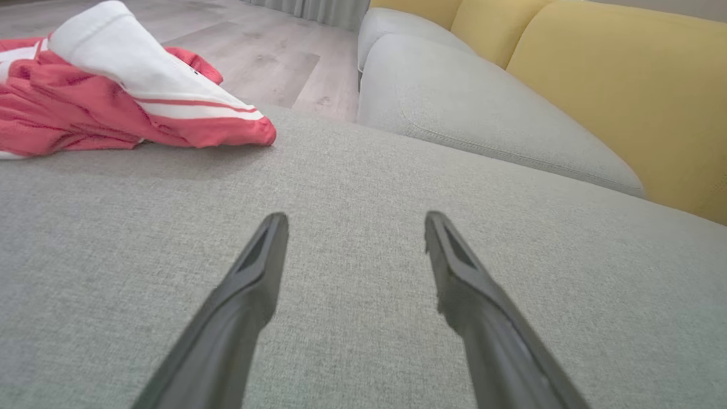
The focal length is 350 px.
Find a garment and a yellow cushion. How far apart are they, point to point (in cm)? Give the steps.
Garment: pixel (85, 88), depth ≈ 23.9 cm
Yellow cushion: pixel (687, 88), depth ≈ 70.5 cm
Gap in the image plane ≈ 89.9 cm
Depth gap = 70.5 − 23.9 = 46.6 cm
Straight-line distance = √(gap in the image plane² + depth gap²) = √(89.9² + 46.6²) = 101.3 cm
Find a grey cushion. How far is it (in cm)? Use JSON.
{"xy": [442, 97], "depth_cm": 73.0}
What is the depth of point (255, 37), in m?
2.247
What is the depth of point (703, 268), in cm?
33.6
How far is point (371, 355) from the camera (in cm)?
17.9
